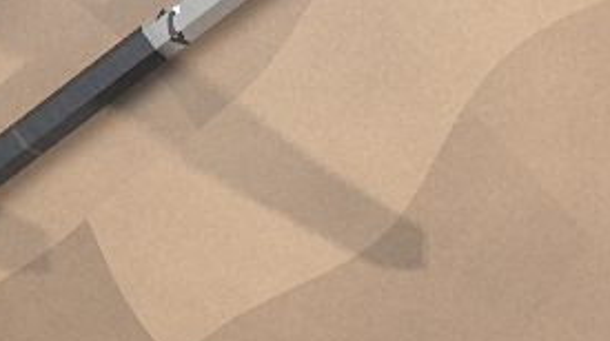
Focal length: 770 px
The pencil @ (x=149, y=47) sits 189 mm from the camera.
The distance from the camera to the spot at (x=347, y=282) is 197 mm.
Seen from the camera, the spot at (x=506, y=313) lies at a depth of 193 mm.
